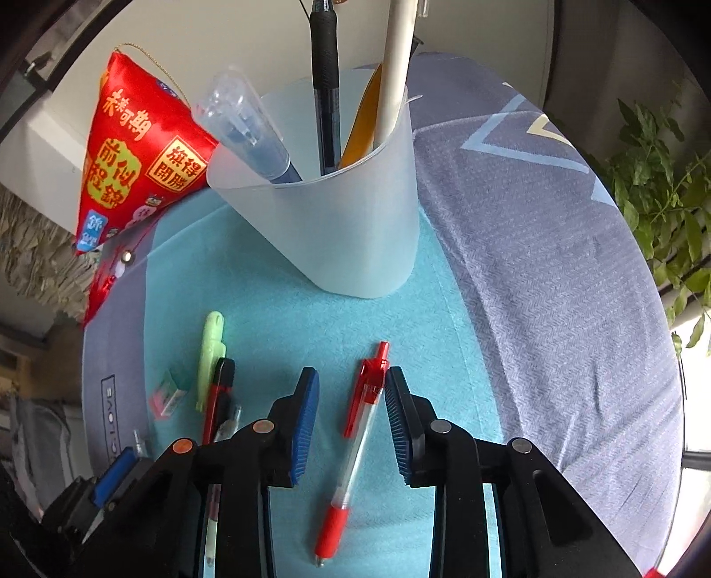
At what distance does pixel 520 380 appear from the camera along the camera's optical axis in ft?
0.38

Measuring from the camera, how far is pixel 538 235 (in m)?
0.13

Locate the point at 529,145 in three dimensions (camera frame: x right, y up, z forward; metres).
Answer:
(0.135, 0.122, 0.152)

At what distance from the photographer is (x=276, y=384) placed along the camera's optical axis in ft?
0.49

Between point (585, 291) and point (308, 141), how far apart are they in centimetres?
16.8

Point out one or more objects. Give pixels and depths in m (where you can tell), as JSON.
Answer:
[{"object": "red pen", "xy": [355, 440], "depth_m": 0.127}, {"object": "frosted pen cup", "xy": [328, 217], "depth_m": 0.080}, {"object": "green plant", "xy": [657, 178]}]

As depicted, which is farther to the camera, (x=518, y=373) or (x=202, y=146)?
(x=202, y=146)

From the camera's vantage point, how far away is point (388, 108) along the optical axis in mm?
67

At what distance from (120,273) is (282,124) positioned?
11.19 inches

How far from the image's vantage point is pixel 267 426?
0.08 m

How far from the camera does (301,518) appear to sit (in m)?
0.12

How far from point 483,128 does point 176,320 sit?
28.8 centimetres

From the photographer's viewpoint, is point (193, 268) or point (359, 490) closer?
point (359, 490)

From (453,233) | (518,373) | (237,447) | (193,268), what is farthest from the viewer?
(193,268)

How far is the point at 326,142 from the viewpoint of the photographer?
10.2cm

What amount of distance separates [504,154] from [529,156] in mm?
21

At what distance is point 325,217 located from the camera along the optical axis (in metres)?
0.08

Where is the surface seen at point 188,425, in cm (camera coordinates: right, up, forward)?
(-11.7, -8.6, 15.5)
